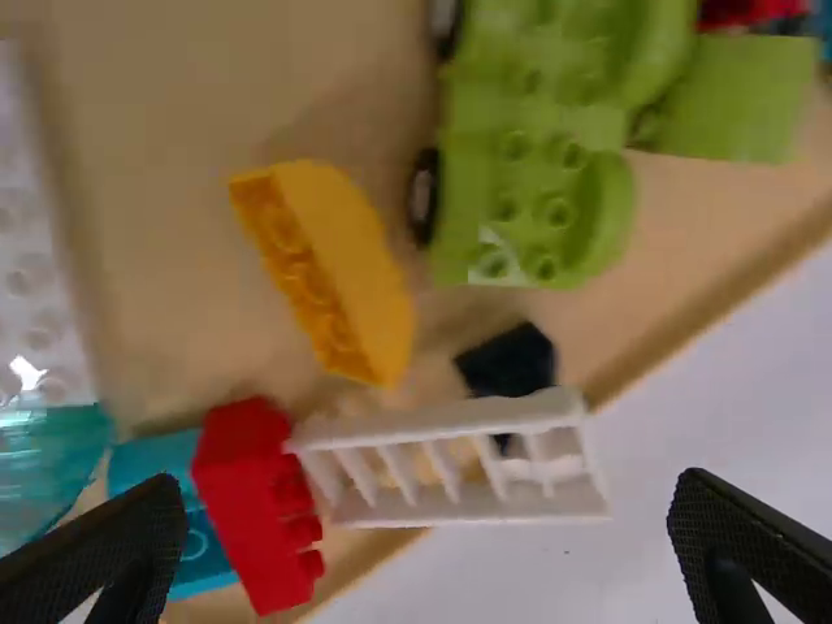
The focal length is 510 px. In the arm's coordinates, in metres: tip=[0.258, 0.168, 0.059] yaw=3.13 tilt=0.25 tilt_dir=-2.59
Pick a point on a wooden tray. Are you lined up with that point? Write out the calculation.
Wooden tray: pixel (169, 98)
Spot straight below the gripper: (387, 373)
Error right in the image ≈ -0.055 m
Error up in the image ≈ 0.076 m
Image right, in the arm's axes = (cos(yaw), sin(yaw)) = (cos(3.13), sin(3.13)) = (-1.000, 0.012)
Image up, in the arm's axes = (-sin(yaw), cos(yaw)) = (-0.012, -1.000)
Move = error right × image right + error up × image up = -0.055 × (-1.000, 0.012) + 0.076 × (-0.012, -1.000) = (0.054, -0.077) m
Goal = tip + move = (0.258, 0.168) + (0.054, -0.077) = (0.312, 0.091) m
Length of the move = √(0.054² + (-0.077)²) = 0.094 m
Lined up (within 0.02 m)? 0.094 ≥ 0.02, so no
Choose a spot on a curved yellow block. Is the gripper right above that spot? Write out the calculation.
Curved yellow block: pixel (316, 230)
Spot straight below the gripper: (387, 373)
Error right in the image ≈ -0.017 m
Error up in the image ≈ 0.042 m
Image right, in the arm's axes = (cos(yaw), sin(yaw)) = (cos(3.13), sin(3.13)) = (-1.000, 0.012)
Image up, in the arm's axes = (-sin(yaw), cos(yaw)) = (-0.012, -1.000)
Move = error right × image right + error up × image up = -0.017 × (-1.000, 0.012) + 0.042 × (-0.012, -1.000) = (0.016, -0.042) m
Goal = tip + move = (0.258, 0.168) + (0.016, -0.042) = (0.274, 0.126) m
Length of the move = √(0.016² + (-0.042)²) = 0.045 m
Lined up (within 0.02 m)? 0.045 ≥ 0.02, so no
